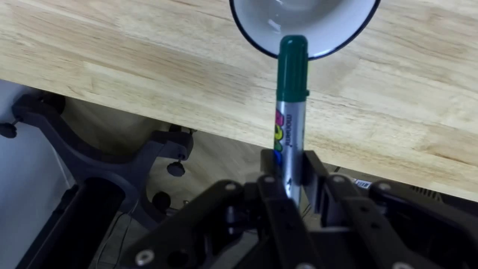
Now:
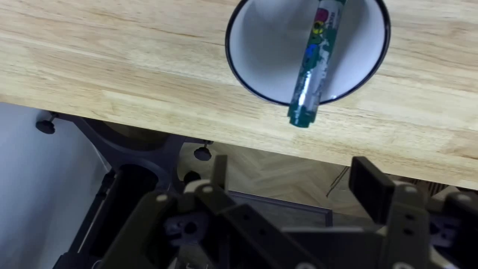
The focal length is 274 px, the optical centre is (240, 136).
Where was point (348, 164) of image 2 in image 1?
[328, 161]
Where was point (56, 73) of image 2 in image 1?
[36, 37]
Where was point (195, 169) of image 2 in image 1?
[166, 189]
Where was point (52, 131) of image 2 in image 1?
[13, 135]
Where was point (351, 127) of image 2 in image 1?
[334, 117]
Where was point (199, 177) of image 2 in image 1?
[169, 199]
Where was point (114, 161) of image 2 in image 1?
[79, 174]
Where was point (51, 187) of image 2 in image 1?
[2, 199]
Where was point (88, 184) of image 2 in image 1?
[45, 200]
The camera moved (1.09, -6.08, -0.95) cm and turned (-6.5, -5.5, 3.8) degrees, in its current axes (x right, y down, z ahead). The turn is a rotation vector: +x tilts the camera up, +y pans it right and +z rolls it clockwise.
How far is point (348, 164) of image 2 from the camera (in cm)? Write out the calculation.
Match in image 1: (328, 161)
Lens distortion: small
Corrected for the turn = (328, 161) rotated by (6.5, 5.5, -3.8) degrees = (358, 123)
Parallax in y = 123 − 164 = -41 px
Pixels from centre = 123 − 136 = -13 px
Depth = (focal length × move down − pixels from centre × move ahead) / parallax = (274 × (-6.08) − (-13) × (-0.95)) / (-41) = (-1665.92 − 12.35) / (-41) = -1678.27 / (-41) = 40.9 cm
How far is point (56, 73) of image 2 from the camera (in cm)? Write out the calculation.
Match in image 1: (36, 37)
Lens distortion: small
Corrected for the turn = (36, 37) rotated by (6.5, 5.5, -3.8) degrees = (60, 21)
Parallax in y = 21 − 73 = -52 px
Pixels from centre = 21 − 136 = -115 px
Depth = (focal length × move down − pixels from centre × move ahead) / parallax = (274 × (-6.08) − (-115) × (-0.95)) / (-52) = (-1665.92 − 109.25) / (-52) = -1775.17 / (-52) = 34.1 cm
